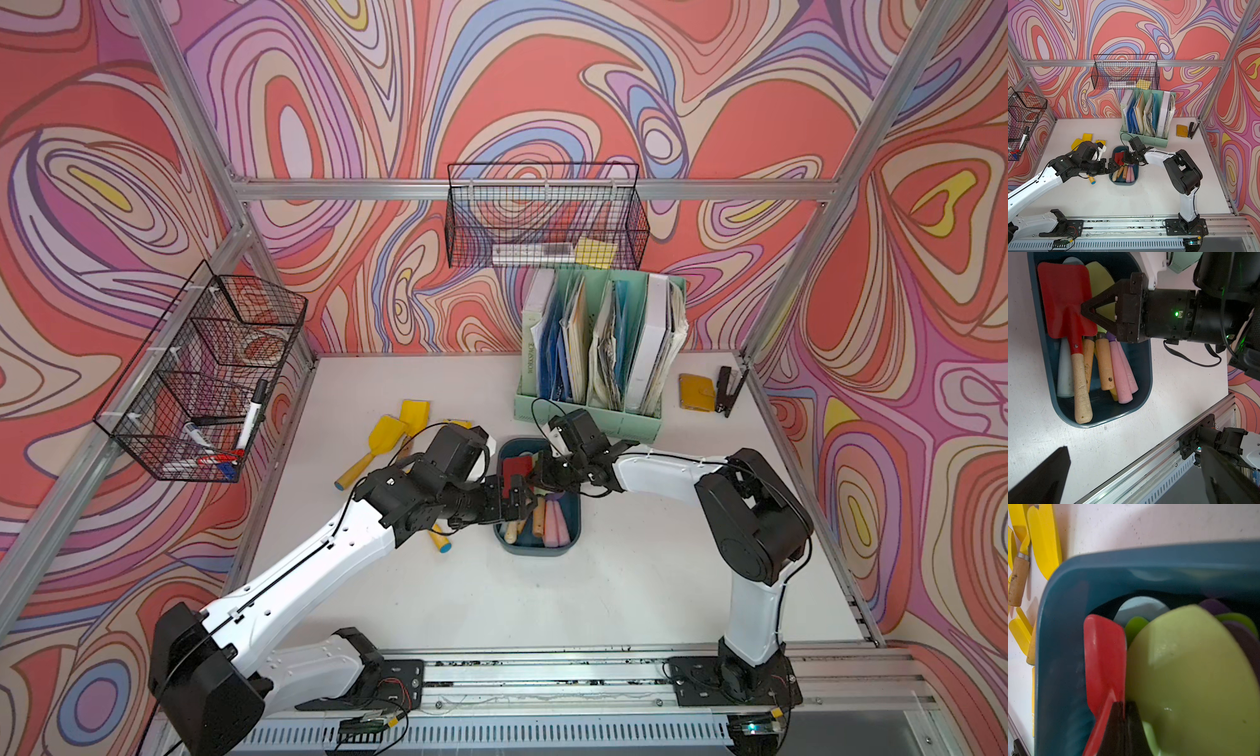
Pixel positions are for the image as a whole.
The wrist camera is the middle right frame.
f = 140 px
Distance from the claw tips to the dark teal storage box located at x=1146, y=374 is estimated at 17.9 cm.
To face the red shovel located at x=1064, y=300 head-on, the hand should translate 9.6 cm to the left and 8.8 cm up.
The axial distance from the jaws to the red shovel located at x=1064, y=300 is 15.8 cm.
